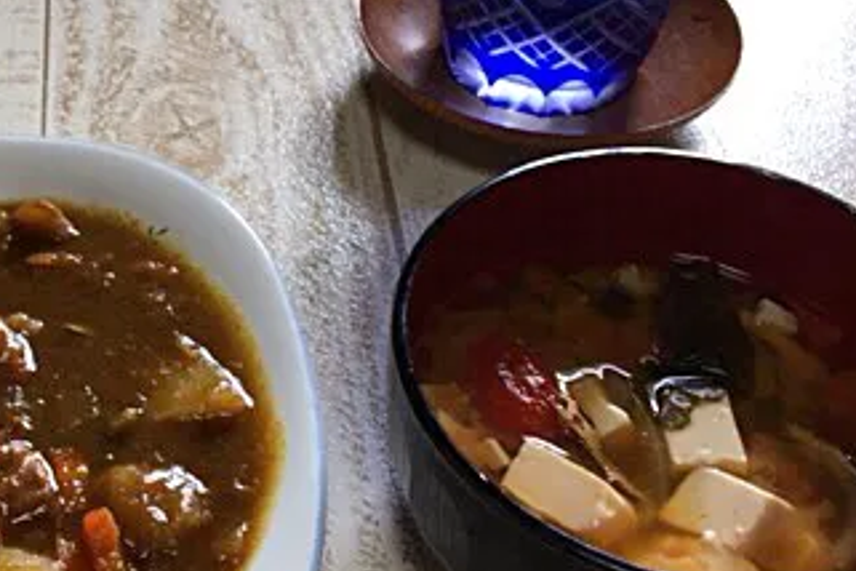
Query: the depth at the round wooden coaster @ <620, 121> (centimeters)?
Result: Looks like 68.3 centimeters.
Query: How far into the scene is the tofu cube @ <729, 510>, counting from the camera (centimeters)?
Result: I'd say 53.2 centimeters.
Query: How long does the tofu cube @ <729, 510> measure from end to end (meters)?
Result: It's 0.028 meters long.
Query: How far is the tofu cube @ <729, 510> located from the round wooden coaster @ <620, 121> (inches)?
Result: Estimated: 7.2 inches.
